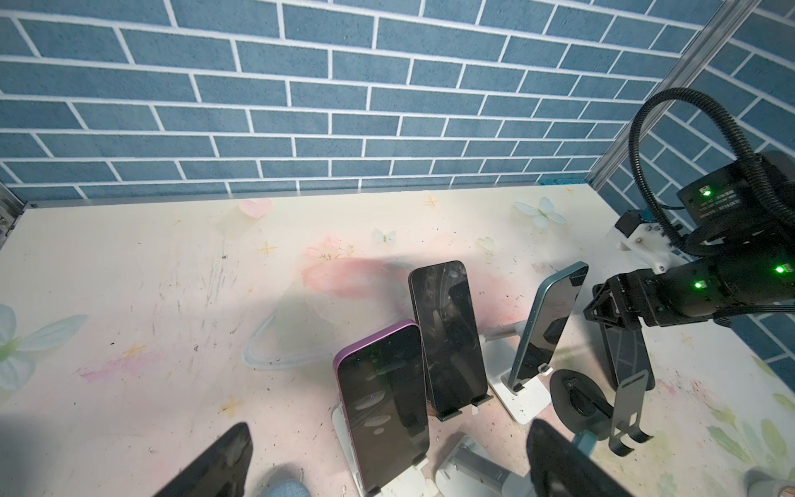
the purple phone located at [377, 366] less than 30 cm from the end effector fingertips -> yes
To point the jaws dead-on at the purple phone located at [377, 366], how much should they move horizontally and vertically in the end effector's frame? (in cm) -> left: 0.5 cm, down: 6.2 cm
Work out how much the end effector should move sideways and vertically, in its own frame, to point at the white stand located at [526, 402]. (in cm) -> right: 18.6 cm, down: 21.9 cm
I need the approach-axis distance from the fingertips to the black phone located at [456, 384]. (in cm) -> about 15.8 cm
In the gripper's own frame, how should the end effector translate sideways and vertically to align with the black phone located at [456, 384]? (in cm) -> right: 7.9 cm, down: 15.1 cm
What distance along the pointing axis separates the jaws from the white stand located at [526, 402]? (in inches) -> about 7.5 in
